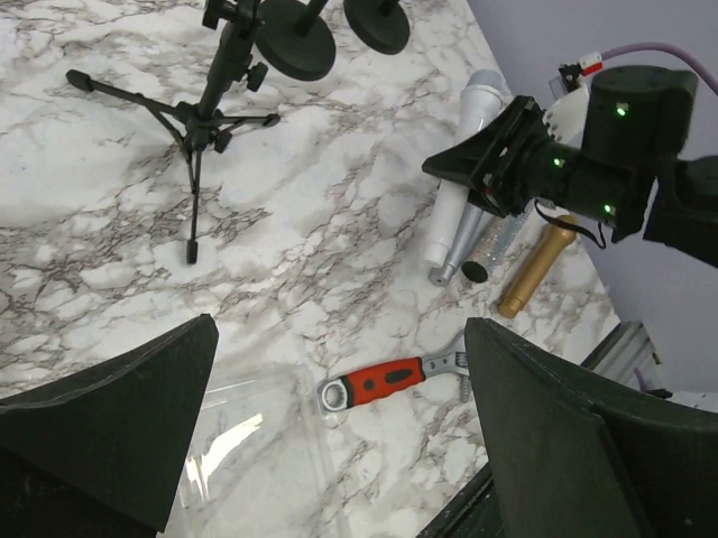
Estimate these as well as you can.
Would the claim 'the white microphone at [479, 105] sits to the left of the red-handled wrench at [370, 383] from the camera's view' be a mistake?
yes

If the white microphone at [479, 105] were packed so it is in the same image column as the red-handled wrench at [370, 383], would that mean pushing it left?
yes

